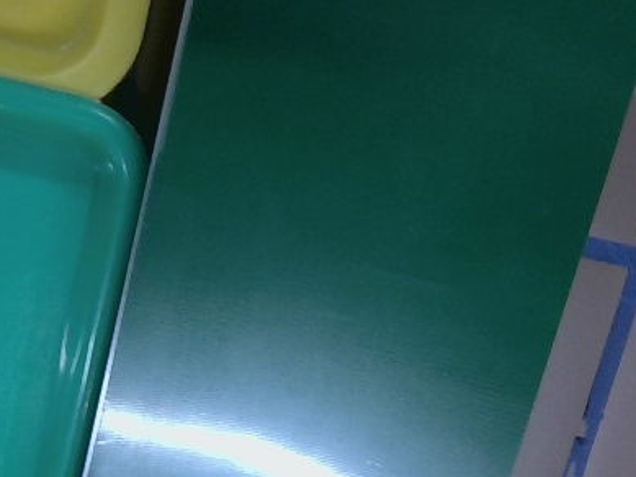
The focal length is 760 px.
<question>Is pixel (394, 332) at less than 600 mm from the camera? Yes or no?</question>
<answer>Yes</answer>
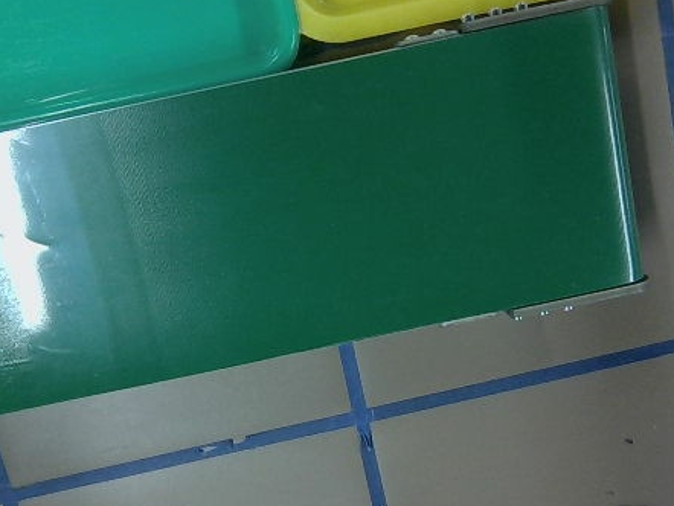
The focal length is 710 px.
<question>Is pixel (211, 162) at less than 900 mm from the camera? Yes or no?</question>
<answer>Yes</answer>
